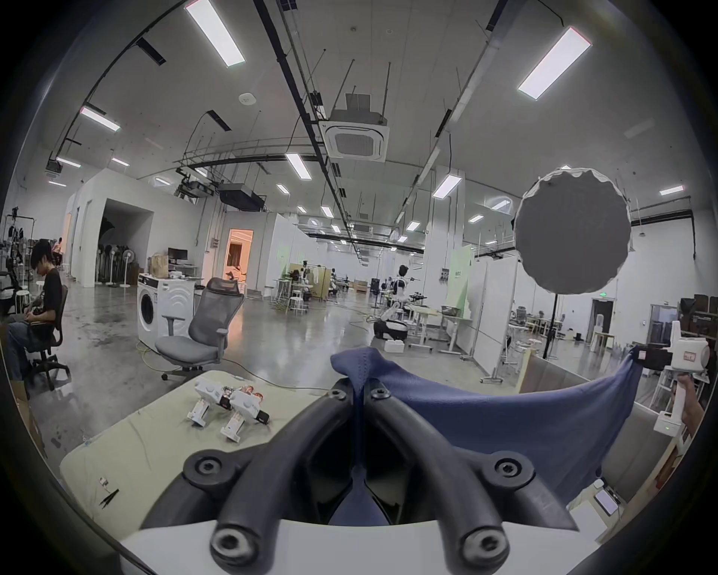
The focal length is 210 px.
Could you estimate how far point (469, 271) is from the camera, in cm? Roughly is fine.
377 centimetres
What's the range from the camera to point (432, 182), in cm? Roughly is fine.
593 centimetres
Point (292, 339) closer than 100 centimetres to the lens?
no
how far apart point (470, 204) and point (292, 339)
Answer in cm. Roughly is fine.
670 centimetres
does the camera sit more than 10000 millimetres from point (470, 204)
no
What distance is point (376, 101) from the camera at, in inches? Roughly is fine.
139 inches
